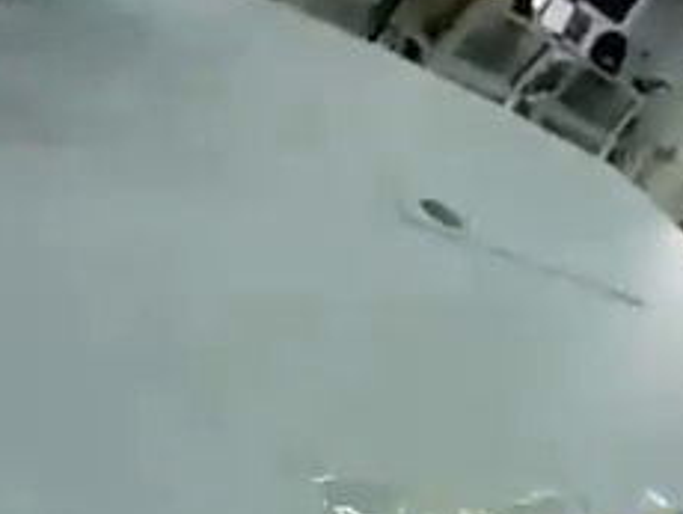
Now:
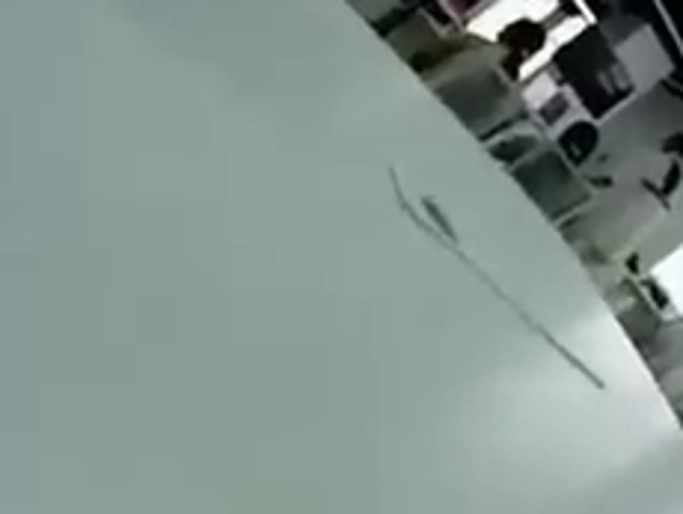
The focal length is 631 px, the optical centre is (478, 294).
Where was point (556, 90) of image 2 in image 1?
[573, 8]
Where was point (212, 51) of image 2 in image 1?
[204, 167]
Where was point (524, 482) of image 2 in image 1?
[533, 421]
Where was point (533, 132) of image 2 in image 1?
[563, 56]
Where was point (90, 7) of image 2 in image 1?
[100, 188]
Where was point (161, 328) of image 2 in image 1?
[216, 403]
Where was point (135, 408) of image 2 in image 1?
[210, 457]
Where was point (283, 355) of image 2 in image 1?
[304, 389]
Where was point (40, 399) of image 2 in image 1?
[155, 470]
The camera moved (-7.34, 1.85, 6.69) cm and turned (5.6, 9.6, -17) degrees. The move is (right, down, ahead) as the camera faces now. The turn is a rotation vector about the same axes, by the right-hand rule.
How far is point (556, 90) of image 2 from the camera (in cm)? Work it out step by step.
Match in image 1: (573, 8)
Lens distortion: too large to triangulate
Depth by eye ≈ 373.3 cm
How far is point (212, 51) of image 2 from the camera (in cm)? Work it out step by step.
Match in image 1: (204, 167)
Lens distortion: too large to triangulate
Depth by eye ≈ 27.4 cm
